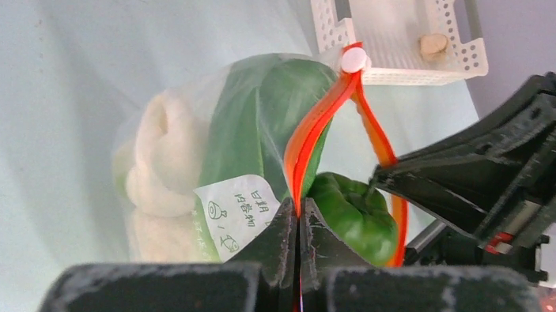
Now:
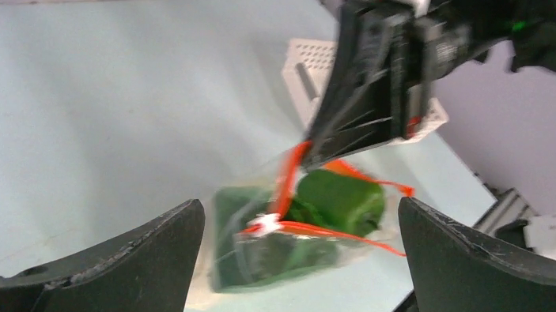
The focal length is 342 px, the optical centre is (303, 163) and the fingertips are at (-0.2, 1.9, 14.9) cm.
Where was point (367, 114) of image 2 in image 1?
[465, 189]
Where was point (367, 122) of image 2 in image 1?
[458, 194]
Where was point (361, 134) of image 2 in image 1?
[443, 199]
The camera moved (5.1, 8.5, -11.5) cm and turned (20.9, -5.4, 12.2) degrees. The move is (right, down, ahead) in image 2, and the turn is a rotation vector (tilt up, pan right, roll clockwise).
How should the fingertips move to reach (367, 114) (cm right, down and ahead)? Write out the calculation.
Match in image 1: (465, 189)
Lens distortion: small
Without the rotation = (465, 189) rotated by (-20.9, 5.4, -12.2) degrees = (539, 283)
Parallax in x = 539 - 367 = 172 px
Pixels from centre = 539 - 303 = 236 px
Depth = (focal length * move right - pixels from centre * move ahead) / parallax = (342 * 5.1 - 236 * (-11.5)) / 172 = (1744.2 - (-2714)) / 172 = 4458.2 / 172 = 25.9 cm
Right of the camera = (x - centre x) * depth / focal length = (367 - 303) * 25.9 / 342 = 4.8 cm
Down from the camera = (y - centre y) * depth / focal length = (114 - 163) * 25.9 / 342 = -3.7 cm
From the fingertips = (right, down, depth) - fingertips = (4.8, -3.7, 25.9) - (-0.2, 1.9, 14.9) = (5.0, -5.6, 11.0) cm
Would the fingertips close on that exact spot? no
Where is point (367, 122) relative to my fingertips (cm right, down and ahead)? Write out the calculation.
Match in image 1: (458, 194)
Lens distortion: small
Without the rotation = (458, 194) rotated by (-20.9, 5.4, -12.2) degrees = (533, 290)
Parallax in y = 290 - 122 = 168 px
Pixels from centre = 290 - 163 = 127 px
Depth = (focal length * move down - pixels from centre * move ahead) / parallax = (342 * 8.5 - 127 * (-11.5)) / 168 = (2907 - (-1460.5)) / 168 = 4367.5 / 168 = 26.0 cm
Right of the camera = (x - centre x) * depth / focal length = (367 - 303) * 26.0 / 342 = 4.9 cm
Down from the camera = (y - centre y) * depth / focal length = (122 - 163) * 26.0 / 342 = -3.1 cm
From the fingertips = (right, down, depth) - fingertips = (4.9, -3.1, 26.0) - (-0.2, 1.9, 14.9) = (5.1, -5.0, 11.1) cm
Would the fingertips close on that exact spot? no
